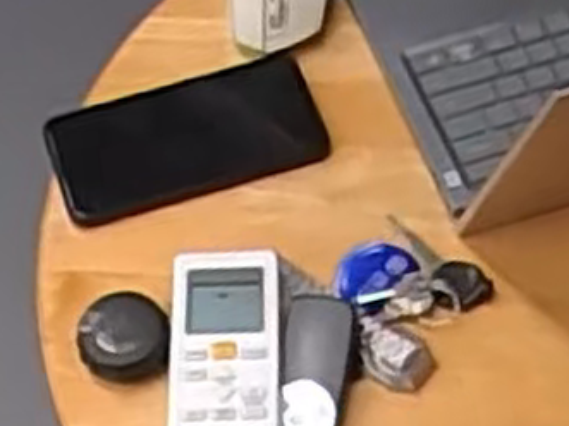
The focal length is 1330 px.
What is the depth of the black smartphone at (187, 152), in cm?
83.4
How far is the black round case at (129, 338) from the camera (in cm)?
75.8
